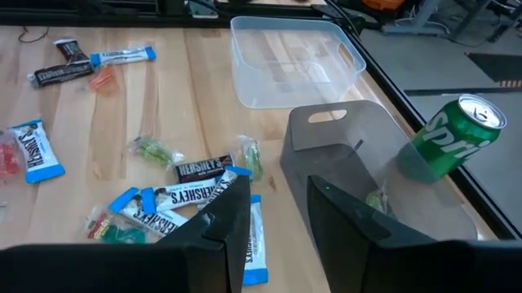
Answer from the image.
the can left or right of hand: right
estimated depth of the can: 30.0 cm
